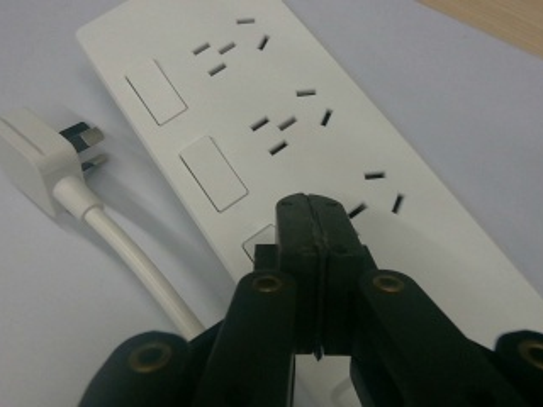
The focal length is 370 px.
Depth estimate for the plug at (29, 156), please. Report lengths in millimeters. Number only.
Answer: 133
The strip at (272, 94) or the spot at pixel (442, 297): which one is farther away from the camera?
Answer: strip at (272, 94)
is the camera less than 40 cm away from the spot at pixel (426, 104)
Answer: Yes.
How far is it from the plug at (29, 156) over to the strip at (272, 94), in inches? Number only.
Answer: 3.7
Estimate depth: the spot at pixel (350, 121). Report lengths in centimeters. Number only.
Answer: 14.8
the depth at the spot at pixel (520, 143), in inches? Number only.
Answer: 6.6
